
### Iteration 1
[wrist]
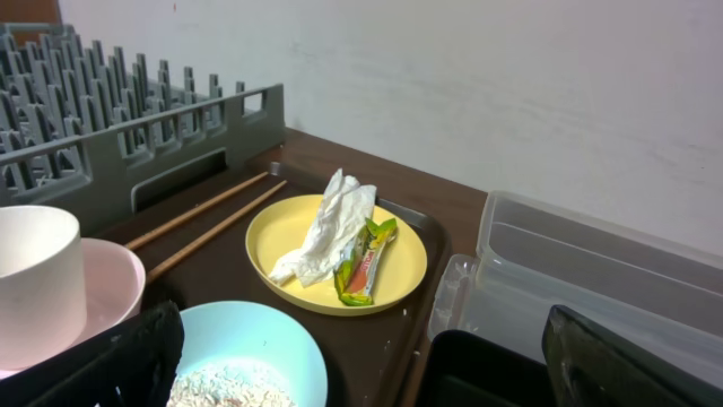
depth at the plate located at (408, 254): 0.39 m.
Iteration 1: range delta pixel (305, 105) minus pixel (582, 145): 0.16 m.
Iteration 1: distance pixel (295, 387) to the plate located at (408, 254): 0.19 m.

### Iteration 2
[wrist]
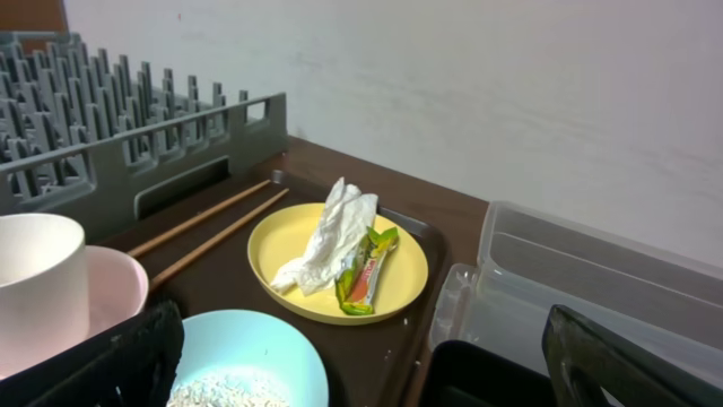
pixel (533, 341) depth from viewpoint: 0.27 m.
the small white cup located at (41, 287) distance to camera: 0.20 m.
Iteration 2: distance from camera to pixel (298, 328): 0.31 m.

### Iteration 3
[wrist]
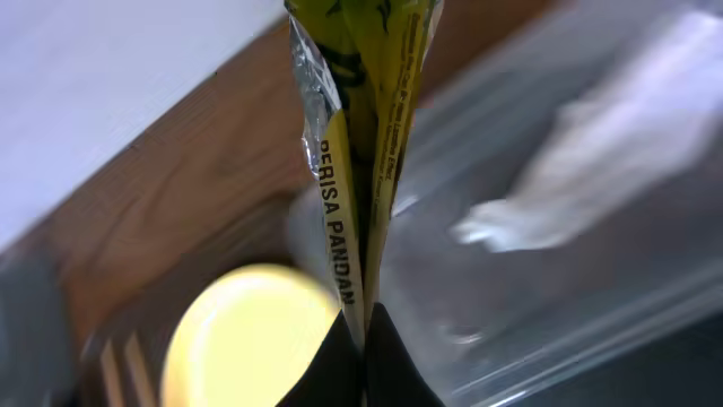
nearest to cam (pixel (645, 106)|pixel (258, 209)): Pixel (645, 106).

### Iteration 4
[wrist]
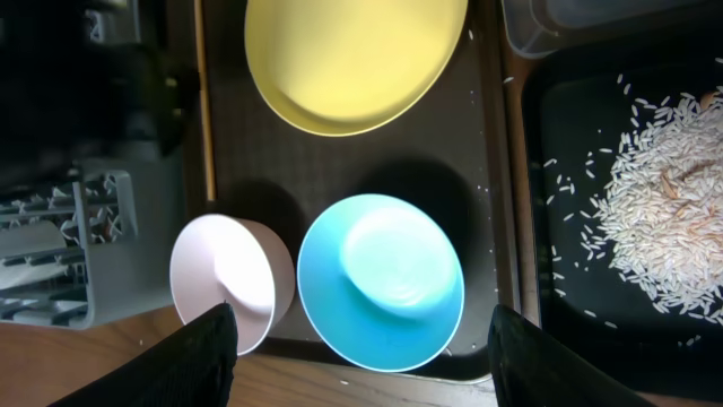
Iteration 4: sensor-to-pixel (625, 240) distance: 0.22 m.
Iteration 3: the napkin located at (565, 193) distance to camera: 0.22 m.
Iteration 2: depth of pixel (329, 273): 0.37 m.
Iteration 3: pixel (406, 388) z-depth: 0.06 m.
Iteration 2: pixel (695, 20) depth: 0.43 m.
